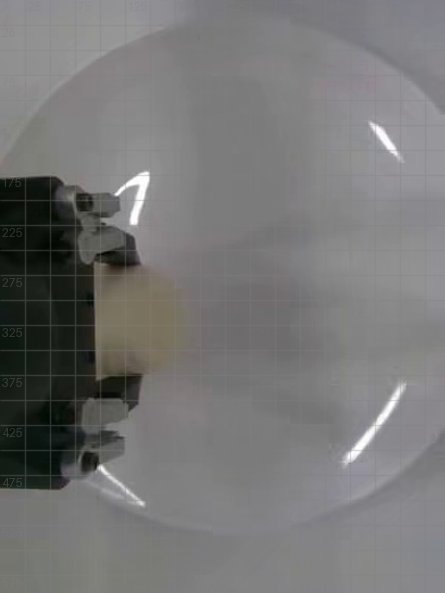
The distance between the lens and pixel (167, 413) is 28 centimeters.
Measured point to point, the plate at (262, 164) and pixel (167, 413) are 19 centimeters apart.
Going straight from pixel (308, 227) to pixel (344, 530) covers 23 centimeters.
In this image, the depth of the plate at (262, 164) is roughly 28 centimeters.
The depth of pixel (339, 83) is 26 centimeters.
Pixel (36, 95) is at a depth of 28 centimeters.
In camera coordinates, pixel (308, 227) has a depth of 28 centimeters.
